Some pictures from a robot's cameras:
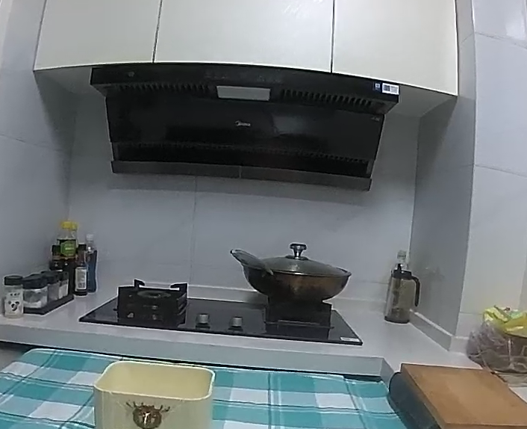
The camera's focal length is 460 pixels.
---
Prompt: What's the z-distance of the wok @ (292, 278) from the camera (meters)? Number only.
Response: 1.22

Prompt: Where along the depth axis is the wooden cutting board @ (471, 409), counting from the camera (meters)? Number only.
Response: 0.67

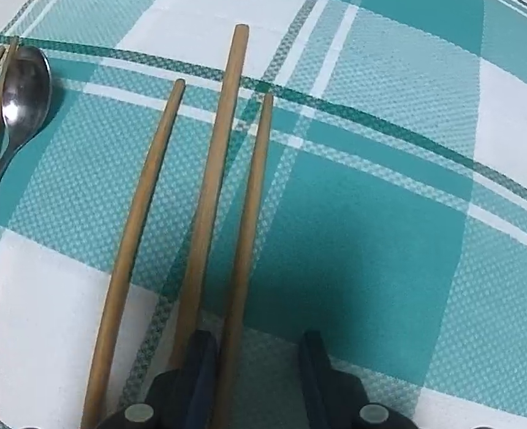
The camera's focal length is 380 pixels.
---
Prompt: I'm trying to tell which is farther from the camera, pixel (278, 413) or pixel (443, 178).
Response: pixel (443, 178)

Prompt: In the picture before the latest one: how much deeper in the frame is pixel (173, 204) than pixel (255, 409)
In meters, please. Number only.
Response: 0.81

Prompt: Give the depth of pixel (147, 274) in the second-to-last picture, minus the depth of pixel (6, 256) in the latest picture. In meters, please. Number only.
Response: 1.49

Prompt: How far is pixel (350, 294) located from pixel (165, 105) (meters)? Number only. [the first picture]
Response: 0.91

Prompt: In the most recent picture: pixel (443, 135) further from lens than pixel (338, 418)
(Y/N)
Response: Y

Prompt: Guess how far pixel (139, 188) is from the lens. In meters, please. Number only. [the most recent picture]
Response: 0.14

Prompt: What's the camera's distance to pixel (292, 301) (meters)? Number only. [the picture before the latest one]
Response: 1.27

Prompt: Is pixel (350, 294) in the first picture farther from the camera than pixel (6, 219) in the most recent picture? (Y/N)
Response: Y

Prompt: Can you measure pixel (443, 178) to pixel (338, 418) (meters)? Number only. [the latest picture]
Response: 0.11

